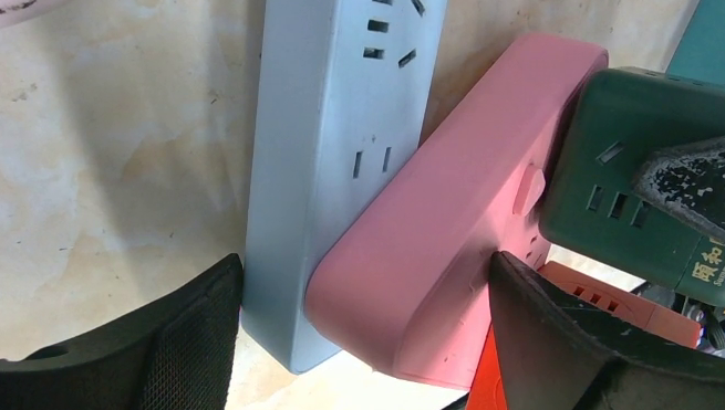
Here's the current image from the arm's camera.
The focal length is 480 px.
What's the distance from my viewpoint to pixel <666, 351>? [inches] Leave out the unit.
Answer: 2.9
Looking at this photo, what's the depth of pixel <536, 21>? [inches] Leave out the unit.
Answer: 7.2
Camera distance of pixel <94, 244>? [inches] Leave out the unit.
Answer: 5.2
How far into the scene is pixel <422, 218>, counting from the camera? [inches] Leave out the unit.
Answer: 5.0
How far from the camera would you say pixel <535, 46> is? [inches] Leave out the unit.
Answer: 6.2
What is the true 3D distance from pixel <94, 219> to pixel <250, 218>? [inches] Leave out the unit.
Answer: 1.7
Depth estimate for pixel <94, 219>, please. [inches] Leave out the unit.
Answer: 5.1
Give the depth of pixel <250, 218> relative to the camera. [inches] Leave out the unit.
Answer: 5.0
